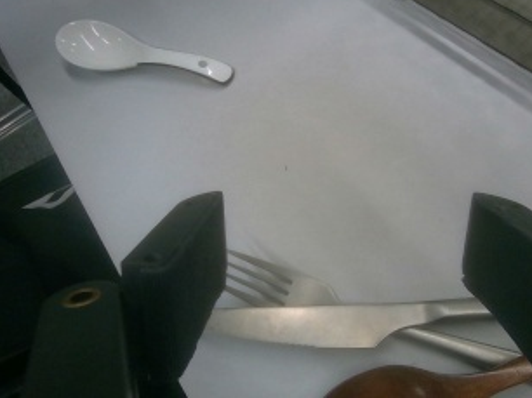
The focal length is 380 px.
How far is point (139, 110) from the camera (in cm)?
26.1
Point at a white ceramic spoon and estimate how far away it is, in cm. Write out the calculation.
Position in the image: (94, 46)
Edge pixels: (55, 39), (222, 63)
Size in pixels = √((222 - 55)² + (63 - 39)²) = 169 px
Real size ≈ 12.6 cm
Depth = focal length · real size / size in pixels = 380 · 12.6 / 169 = 28.3 cm
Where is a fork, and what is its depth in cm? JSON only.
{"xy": [282, 287], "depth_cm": 19.0}
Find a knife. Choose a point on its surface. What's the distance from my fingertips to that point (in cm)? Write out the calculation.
Where the fingertips would meet: pixel (340, 211), depth ≈ 11.2 cm
Knife: pixel (327, 325), depth ≈ 17.5 cm
Forward = object depth - fingertip depth = 17.5 - 11.2 = 6.3 cm
Right of the fingertips ≈ -0.1 cm
Down from the fingertips ≈ 5.7 cm
Straight-line distance = √(forward² + right² + down²) = √(6.3² + (-0.1)² + 5.7²) = 8.5 cm
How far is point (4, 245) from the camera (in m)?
0.263
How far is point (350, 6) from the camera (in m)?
0.283
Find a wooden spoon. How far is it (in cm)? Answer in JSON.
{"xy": [388, 381], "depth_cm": 15.6}
